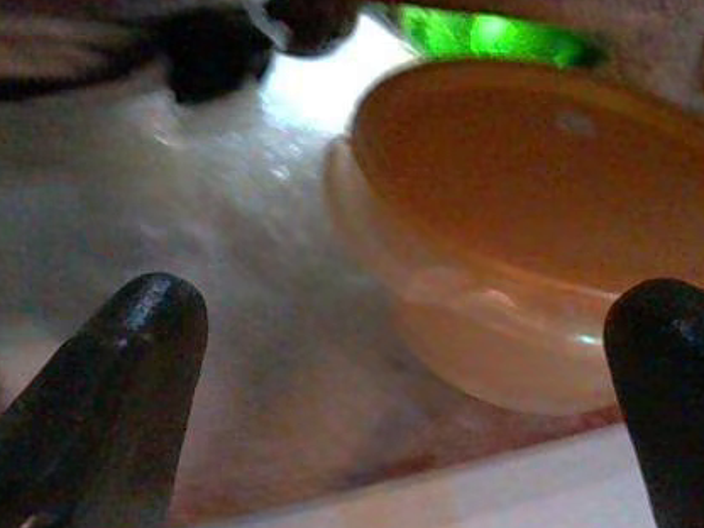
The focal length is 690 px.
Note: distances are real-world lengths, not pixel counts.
Query: Any idea how far point <232, 286> is from point <241, 403>? A rough figure will do.
Result: 4 centimeters
Query: How far back from the lens is point <669, 437>? A rough figure will do.
Result: 8 centimeters
Query: Determine whether point <495, 276> or point <232, 286> is closer to the camera.
Result: point <495, 276>
Query: Please estimate how far point <364, 168> lies from point <495, 276>. A rough figure will do.
Result: 5 centimeters
Query: Please report the distance between the lens and point <241, 403>. A rough figure will do.
Result: 18 centimeters
Query: Depth reading at point <356, 481>? A rough figure will do.
Result: 17 centimeters
Query: How far away from the viewer does point <672, 379> sit? A rough figure will do.
Result: 8 centimeters
